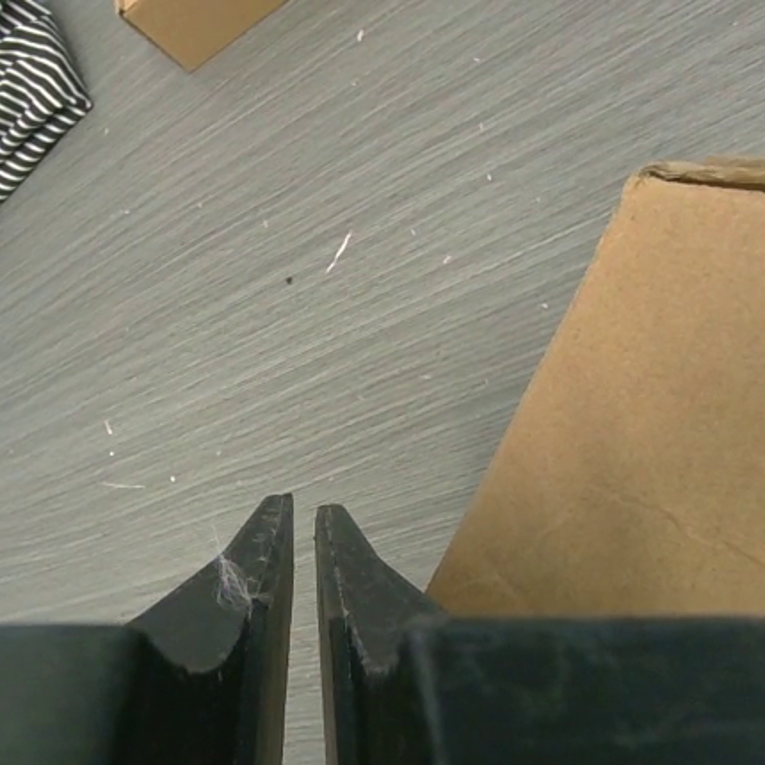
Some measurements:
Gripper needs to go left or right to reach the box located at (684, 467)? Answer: right
